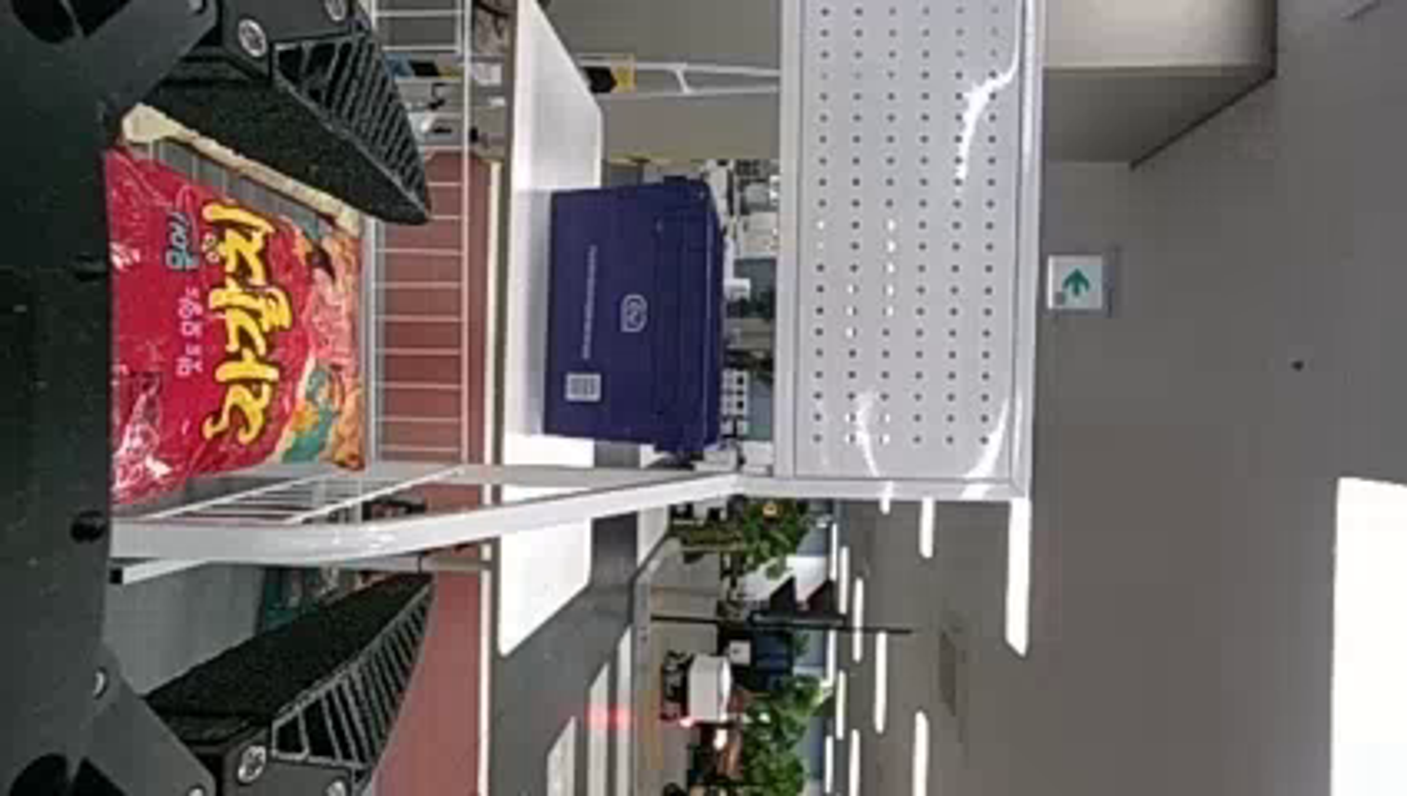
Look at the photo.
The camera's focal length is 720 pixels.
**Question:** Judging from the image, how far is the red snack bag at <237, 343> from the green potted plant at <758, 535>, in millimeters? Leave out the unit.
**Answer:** 8734

